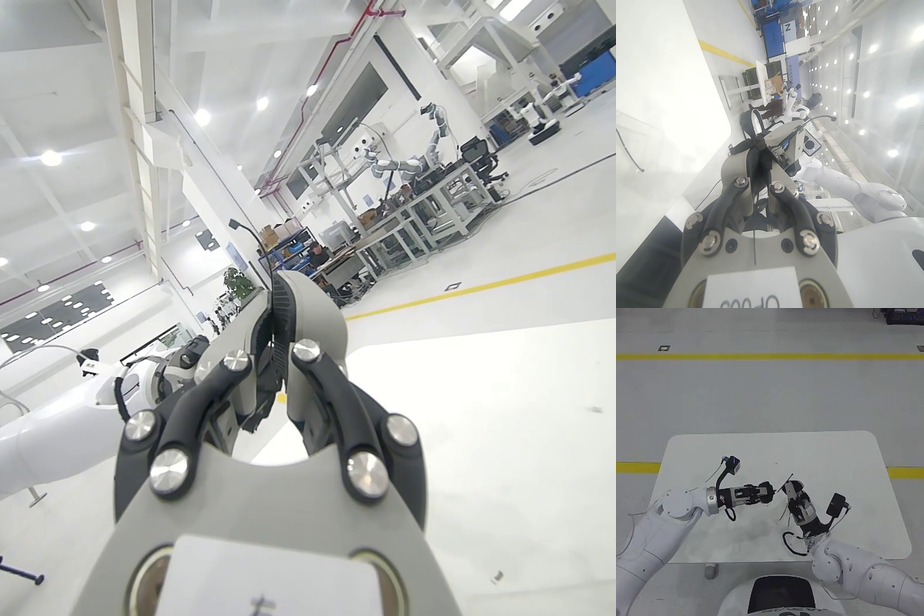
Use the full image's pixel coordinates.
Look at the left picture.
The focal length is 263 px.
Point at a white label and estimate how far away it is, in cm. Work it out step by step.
Position in the image: (271, 583)
Opposite edges: (166, 575), (377, 575)
Size in the image = 377 - 166 = 211 px
Physical size ≈ 3.6 cm
Distance from the camera = focal length × physical size / size in the image = 263 × 3.6 / 211 = 4.5 cm
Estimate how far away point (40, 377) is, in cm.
479.1
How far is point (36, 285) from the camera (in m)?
5.219
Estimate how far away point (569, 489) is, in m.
0.238
